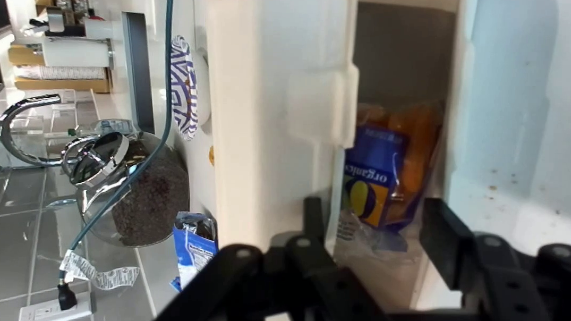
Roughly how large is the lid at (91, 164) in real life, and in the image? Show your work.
Physical span ≈ 13.0 cm
Endpoints: (73, 183), (122, 135)
Apparent span = √((122 - 73)² + (183 - 135)²) = 69 px
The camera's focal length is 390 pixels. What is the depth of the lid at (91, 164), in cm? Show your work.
Distance = focal length · physical span / apparent span = 390 · 13.0 / 69 = 73.5 cm
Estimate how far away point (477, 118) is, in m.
0.195
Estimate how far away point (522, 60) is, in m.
0.171
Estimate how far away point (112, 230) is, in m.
0.795
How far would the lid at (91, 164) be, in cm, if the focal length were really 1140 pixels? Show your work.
Distance = focal length · physical span / apparent span = 1140 · 13.0 / 69 = 214.8 cm
